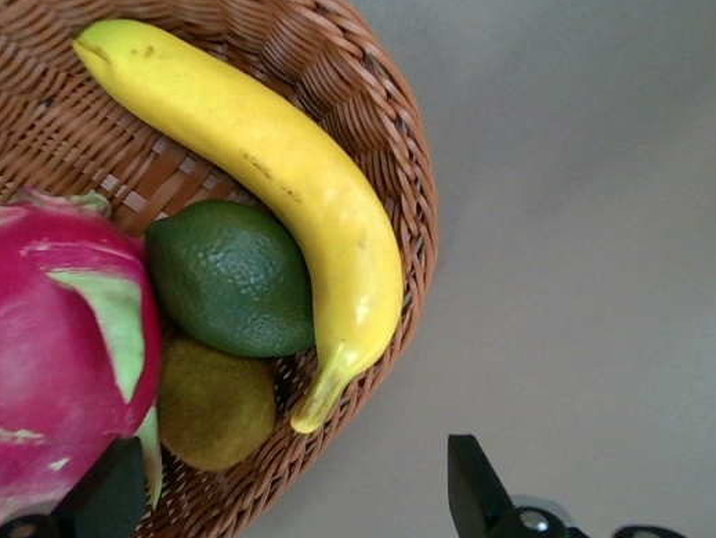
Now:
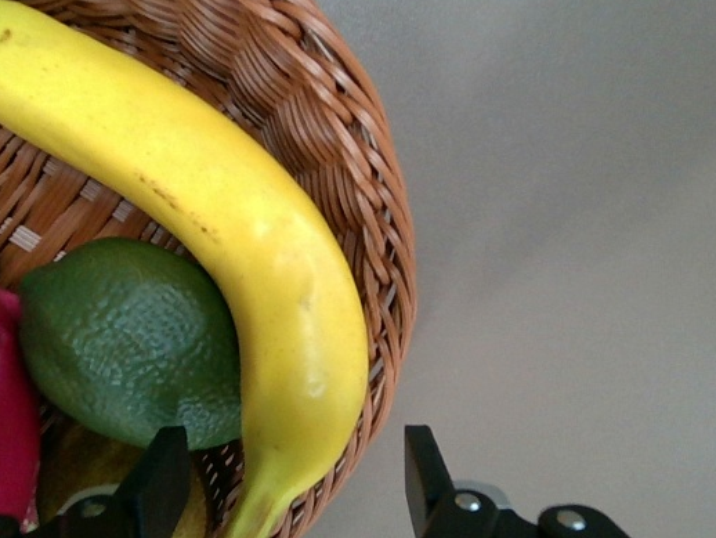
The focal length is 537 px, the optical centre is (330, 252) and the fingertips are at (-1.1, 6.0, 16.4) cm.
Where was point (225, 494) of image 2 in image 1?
[286, 398]
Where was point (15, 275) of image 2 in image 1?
[127, 228]
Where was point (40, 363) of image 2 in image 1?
[170, 284]
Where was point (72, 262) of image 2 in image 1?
[190, 215]
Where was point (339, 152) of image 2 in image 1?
[385, 140]
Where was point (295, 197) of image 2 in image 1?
[352, 171]
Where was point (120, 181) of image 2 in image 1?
[226, 157]
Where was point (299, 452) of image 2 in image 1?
[359, 344]
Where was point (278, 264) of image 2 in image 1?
[343, 218]
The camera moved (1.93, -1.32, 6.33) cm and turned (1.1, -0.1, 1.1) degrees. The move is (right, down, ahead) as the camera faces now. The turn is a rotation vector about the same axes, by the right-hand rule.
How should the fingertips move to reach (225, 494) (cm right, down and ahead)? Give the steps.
In image 1: (286, 398)
Lens distortion: small
Corrected for the turn = (286, 398) rotated by (-1.1, 0.1, -1.1) degrees = (290, 410)
Shift in y = 410 - 494 = -84 px
Pixels from centre = 410 - 252 = 158 px
Depth = (focal length · move down - pixels from centre · move ahead) / shift = (537 · (-1.32) - 158 · 6.33) / (-84) = (-708.84 - 1000.14) / (-84) = -1708.98 / (-84) = 20.3 cm
Right of the camera = (x - centre x) · depth / focal length = (225 - 330) · 20.3 / 537 = -4.0 cm
Down from the camera = (y - centre y) · depth / focal length = (494 - 252) · 20.3 / 537 = 9.1 cm
Offset = (right, down, depth) - fingertips = (-4.0, 9.1, 20.3) - (-1.1, 6.0, 16.4) = (-2.9, 3.1, 3.9) cm
Is that point where the fingertips would close? no
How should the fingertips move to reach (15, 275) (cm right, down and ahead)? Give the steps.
In image 1: (127, 228)
Lens distortion: small
Corrected for the turn = (127, 228) rotated by (-1.1, 0.1, -1.1) degrees = (128, 242)
Shift in x = 128 - 15 = 113 px
Pixels from centre = 128 - 330 = -202 px
Depth = (focal length · move right - pixels from centre · move ahead) / shift = (537 · 1.93 - (-202) · 6.33) / 113 = (1036.41 - (-1278.66)) / 113 = 2315.07 / 113 = 20.5 cm
Right of the camera ≈ -12.2 cm
Down from the camera ≈ 0.9 cm
Offset = (right, down, depth) - fingertips = (-12.2, 0.9, 20.5) - (-1.1, 6.0, 16.4) = (-11.1, -5.1, 4.1) cm
Is that point where the fingertips would close? no
